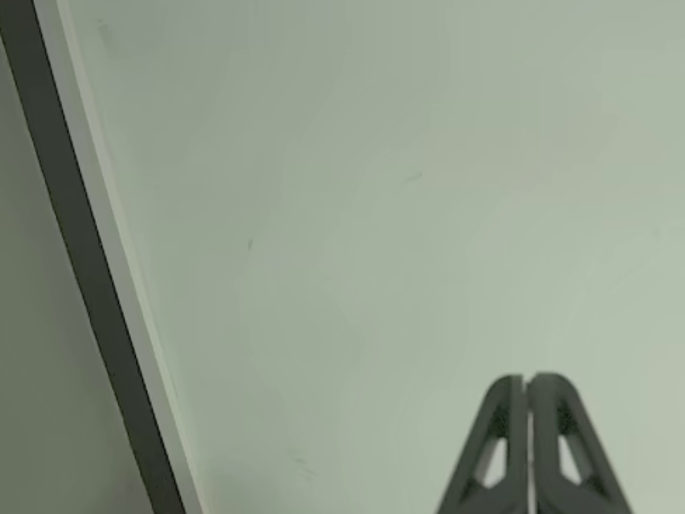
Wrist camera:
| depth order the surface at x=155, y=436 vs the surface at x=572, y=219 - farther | The surface at x=155, y=436. |
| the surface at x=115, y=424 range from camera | 87.7 centimetres. |
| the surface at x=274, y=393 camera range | 82.4 centimetres. |
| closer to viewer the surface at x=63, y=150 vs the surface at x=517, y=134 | The surface at x=517, y=134. |
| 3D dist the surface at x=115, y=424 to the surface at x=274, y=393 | 19.9 centimetres. |
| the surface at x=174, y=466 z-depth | 88.3 centimetres. |
